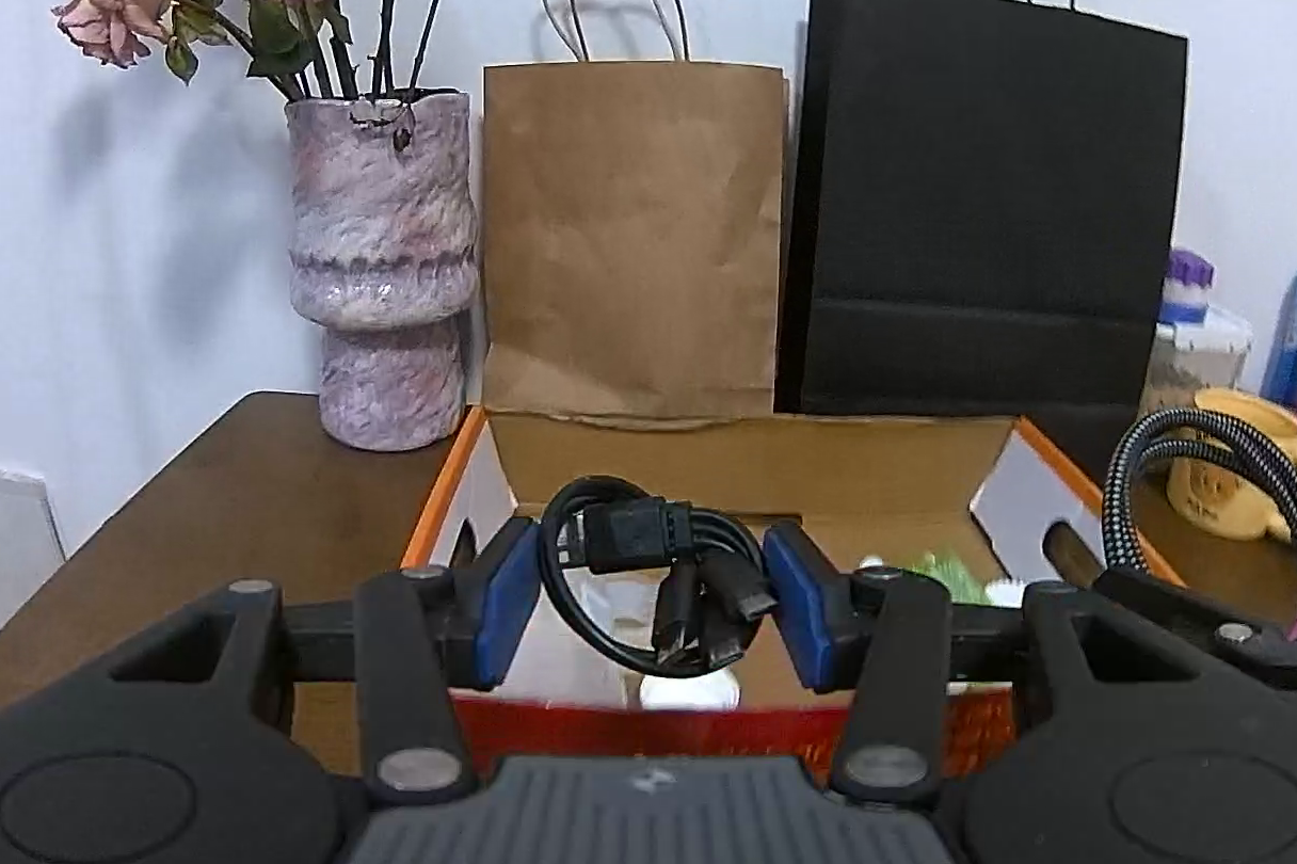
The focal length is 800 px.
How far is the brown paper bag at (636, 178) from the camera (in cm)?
55.6
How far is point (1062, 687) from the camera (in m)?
0.070
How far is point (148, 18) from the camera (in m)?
0.361
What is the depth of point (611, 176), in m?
0.522
